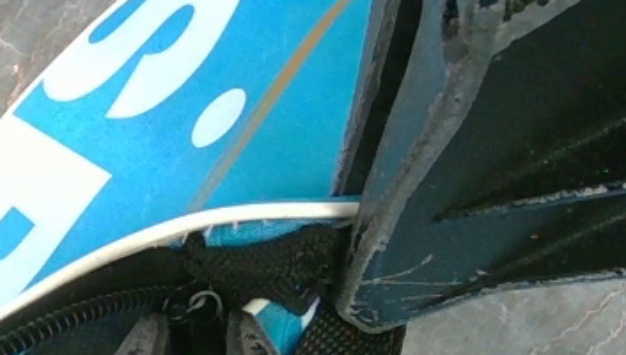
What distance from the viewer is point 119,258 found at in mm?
129

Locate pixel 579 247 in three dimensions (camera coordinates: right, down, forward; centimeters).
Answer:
(4.3, 1.2, 13.2)

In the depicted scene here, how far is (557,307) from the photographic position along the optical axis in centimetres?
31.5

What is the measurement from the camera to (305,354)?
149 millimetres

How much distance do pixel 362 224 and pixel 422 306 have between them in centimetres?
2.6

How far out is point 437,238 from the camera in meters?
0.129

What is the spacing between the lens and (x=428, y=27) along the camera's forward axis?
102 mm

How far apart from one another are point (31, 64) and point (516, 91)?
0.926 feet

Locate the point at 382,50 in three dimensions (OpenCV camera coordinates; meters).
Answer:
(0.010, -0.020, 0.126)

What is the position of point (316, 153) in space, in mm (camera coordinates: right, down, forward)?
(0, -6, 190)

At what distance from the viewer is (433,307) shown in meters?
0.148

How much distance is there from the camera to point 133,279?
0.131 meters

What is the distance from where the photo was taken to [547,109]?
0.109 m

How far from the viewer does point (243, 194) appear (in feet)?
0.629

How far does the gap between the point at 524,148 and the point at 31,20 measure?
11.28 inches

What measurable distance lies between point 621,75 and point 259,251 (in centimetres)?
6.4
